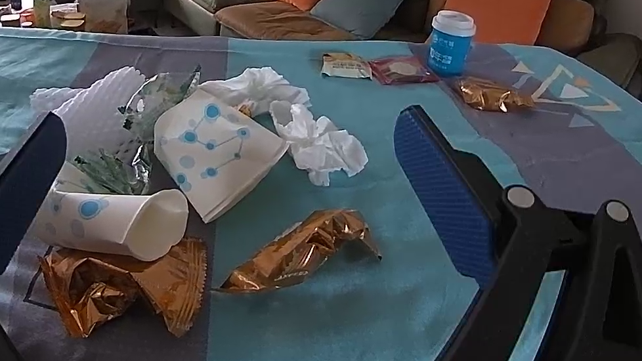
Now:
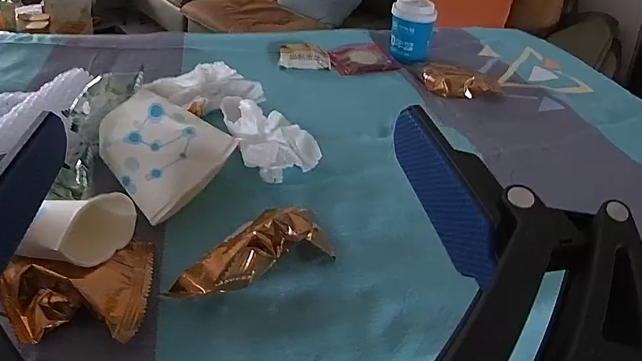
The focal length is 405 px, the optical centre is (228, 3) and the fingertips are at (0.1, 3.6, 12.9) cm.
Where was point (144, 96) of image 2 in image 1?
[200, 97]
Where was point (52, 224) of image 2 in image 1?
[117, 218]
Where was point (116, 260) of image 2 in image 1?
[171, 255]
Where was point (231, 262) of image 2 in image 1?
[287, 259]
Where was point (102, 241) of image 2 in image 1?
[160, 237]
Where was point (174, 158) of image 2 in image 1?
[229, 158]
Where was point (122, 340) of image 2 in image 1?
[177, 334]
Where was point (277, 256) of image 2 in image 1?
[330, 254]
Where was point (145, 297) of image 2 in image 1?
[200, 292]
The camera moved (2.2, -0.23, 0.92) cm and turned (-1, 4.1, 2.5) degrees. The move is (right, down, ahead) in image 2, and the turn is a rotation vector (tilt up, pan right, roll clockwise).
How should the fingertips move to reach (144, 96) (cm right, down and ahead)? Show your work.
Match in image 1: (200, 97)
Lens distortion: too large to triangulate
Depth by eye: about 28.0 cm
Right of the camera: about -6.1 cm
Down from the camera: about 6.7 cm
Offset = (right, down, depth) - fingertips = (-6.1, 6.7, 28.0) - (0.1, 3.6, 12.9) = (-6.2, 3.1, 15.1) cm
Would the fingertips close on that exact spot? no
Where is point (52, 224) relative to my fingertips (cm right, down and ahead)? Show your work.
Match in image 1: (117, 218)
Lens distortion: too large to triangulate
Depth by eye: about 15.8 cm
Right of the camera: about -8.4 cm
Down from the camera: about 10.5 cm
Offset = (right, down, depth) - fingertips = (-8.4, 10.5, 15.8) - (0.1, 3.6, 12.9) = (-8.5, 6.9, 2.9) cm
Would the fingertips close on that exact spot? no
